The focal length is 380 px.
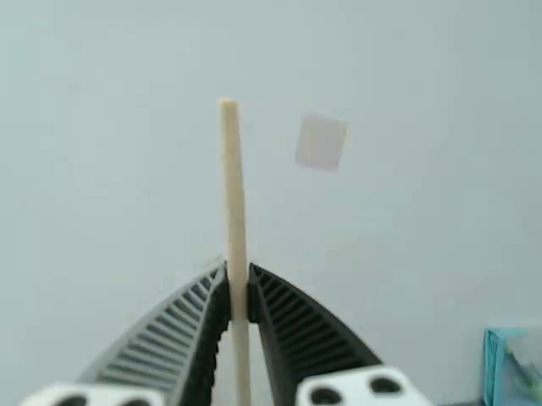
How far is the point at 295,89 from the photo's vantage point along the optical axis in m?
0.405

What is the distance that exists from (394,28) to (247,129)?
195 mm

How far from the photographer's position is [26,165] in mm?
371

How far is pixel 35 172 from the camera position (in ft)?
1.227

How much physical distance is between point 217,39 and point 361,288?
1.099 ft

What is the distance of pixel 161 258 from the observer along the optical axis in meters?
0.420

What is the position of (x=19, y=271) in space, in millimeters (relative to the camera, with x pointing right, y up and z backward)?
(-257, -67, -393)

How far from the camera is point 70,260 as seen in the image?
15.77 inches

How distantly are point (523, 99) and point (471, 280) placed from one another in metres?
0.239

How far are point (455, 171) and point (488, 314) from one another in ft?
0.724

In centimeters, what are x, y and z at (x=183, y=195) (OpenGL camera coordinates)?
(-9.2, 1.1, -40.8)

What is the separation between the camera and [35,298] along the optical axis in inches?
15.88

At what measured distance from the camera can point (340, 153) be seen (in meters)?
0.434

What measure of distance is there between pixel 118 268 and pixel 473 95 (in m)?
0.453

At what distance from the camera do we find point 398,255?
48.2 cm

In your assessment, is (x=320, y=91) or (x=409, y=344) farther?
(x=409, y=344)

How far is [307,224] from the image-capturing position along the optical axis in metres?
0.447

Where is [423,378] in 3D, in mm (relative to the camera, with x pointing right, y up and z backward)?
(220, -248, -550)

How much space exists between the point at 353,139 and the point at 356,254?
14.1cm

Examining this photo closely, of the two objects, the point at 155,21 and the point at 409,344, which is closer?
the point at 155,21
